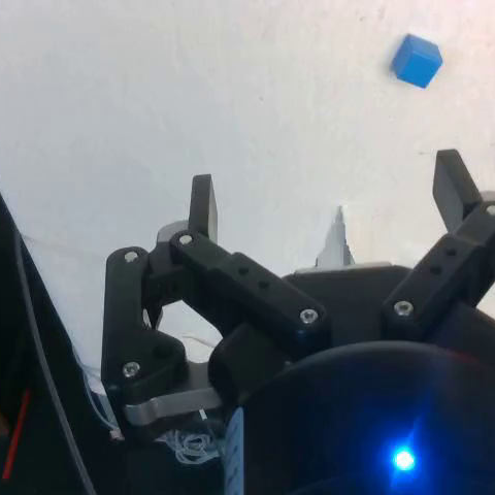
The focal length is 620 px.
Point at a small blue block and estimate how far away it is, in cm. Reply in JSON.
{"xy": [416, 62], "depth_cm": 53.6}
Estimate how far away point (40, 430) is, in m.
1.182
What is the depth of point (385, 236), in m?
0.728
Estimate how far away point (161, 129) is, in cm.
62.8
